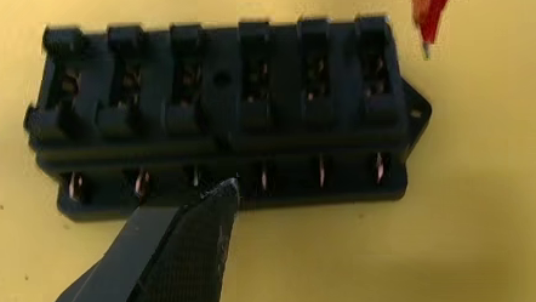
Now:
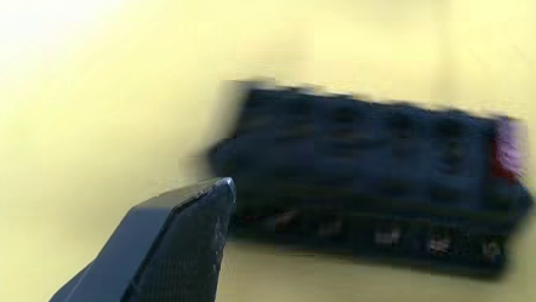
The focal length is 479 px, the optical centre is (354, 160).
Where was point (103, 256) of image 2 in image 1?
on the gripper
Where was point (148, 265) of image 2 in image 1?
on the gripper
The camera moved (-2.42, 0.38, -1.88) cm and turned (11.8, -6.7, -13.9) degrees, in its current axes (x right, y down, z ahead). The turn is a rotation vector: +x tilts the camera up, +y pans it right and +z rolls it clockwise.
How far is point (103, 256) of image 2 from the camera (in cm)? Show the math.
In image 1: it moves with the camera, so can't triangulate
Depth ~ 6.5 cm
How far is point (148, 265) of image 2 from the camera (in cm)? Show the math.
In image 1: it moves with the camera, so can't triangulate
Depth ~ 6.4 cm
